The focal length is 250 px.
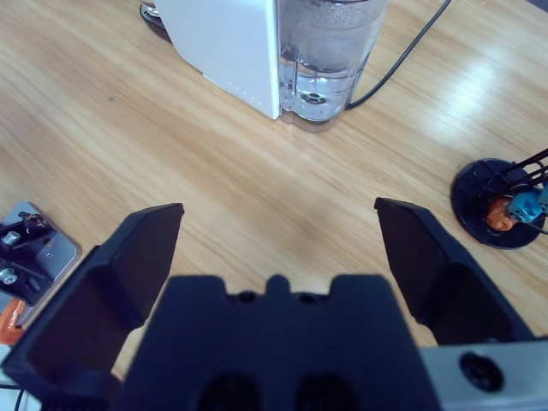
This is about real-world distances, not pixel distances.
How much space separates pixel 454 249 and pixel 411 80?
35.6 centimetres

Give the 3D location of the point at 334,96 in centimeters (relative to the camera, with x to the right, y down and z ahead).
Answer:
(5.7, -12.8, 26.8)

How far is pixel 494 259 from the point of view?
288 mm

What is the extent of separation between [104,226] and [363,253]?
30.9 cm

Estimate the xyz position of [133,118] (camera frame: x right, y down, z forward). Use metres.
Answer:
(-0.197, -0.132, 0.339)

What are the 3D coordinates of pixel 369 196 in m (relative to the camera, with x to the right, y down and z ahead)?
(0.108, -0.025, 0.308)

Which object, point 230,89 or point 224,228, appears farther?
point 230,89

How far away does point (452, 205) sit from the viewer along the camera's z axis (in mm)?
301

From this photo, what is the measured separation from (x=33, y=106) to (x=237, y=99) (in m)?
0.291

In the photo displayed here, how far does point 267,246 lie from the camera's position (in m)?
0.296

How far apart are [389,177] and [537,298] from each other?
0.695ft

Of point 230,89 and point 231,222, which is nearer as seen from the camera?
point 231,222

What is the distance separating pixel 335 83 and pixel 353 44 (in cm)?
4.5

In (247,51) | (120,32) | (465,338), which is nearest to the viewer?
(465,338)

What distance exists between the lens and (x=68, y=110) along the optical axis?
344 mm

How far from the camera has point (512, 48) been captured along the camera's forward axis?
0.354 metres

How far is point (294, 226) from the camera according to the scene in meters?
0.301

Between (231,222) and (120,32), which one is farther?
(120,32)

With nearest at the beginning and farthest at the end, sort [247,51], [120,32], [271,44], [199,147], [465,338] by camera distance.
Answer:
[465,338]
[271,44]
[247,51]
[199,147]
[120,32]

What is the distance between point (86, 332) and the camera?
0.066 metres

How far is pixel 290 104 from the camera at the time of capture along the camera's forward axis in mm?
298

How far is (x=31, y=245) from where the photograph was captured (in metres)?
0.278

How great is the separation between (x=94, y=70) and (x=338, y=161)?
37.0 centimetres
